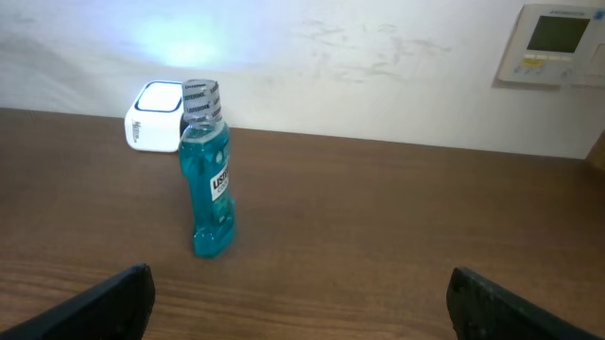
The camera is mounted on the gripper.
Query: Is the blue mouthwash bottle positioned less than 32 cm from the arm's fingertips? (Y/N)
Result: Y
